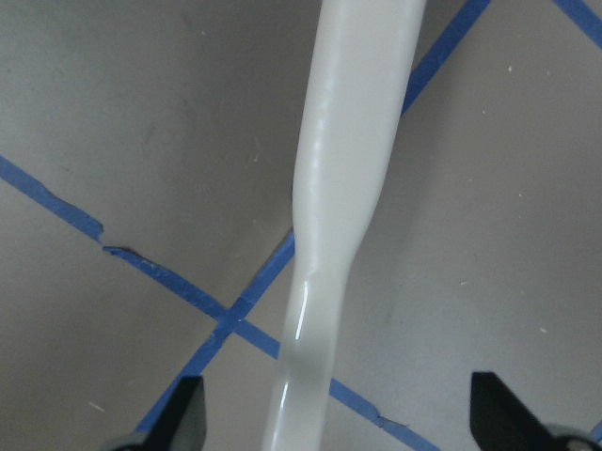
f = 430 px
### Say how far point (571, 75) is from point (461, 333).
A: 68.9 centimeters B: 32.3 centimeters C: 147.1 centimeters D: 15.1 centimeters
D

### Say how far point (257, 85) is from point (321, 182).
A: 1.6 centimeters B: 7.3 centimeters C: 3.4 centimeters
B

### Say how far point (297, 292) is from point (160, 68).
A: 21.2 centimeters B: 12.8 centimeters C: 35.2 centimeters D: 7.7 centimeters
B

### Which is further into the scene, point (321, 182) or point (160, 68)?
A: point (160, 68) B: point (321, 182)
A

### Is point (257, 85) nearer to the camera than point (461, 333), or the other way round?
A: point (257, 85) B: point (461, 333)
A

